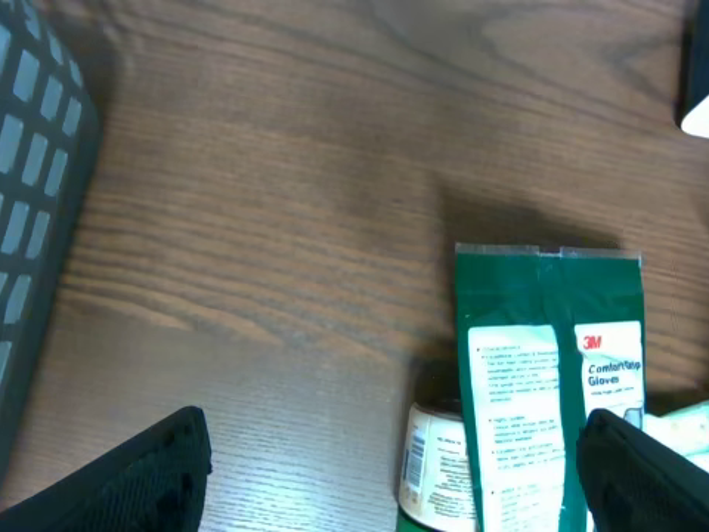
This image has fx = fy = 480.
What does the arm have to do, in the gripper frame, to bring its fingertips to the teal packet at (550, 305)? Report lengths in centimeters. 8.3 cm to the right; 5.5 cm down; 14.4 cm forward
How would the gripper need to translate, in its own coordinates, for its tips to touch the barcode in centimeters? 1.6 cm to the right; 13.5 cm down; 12.7 cm forward
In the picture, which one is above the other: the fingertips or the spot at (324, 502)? the fingertips
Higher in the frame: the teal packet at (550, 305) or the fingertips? the teal packet at (550, 305)
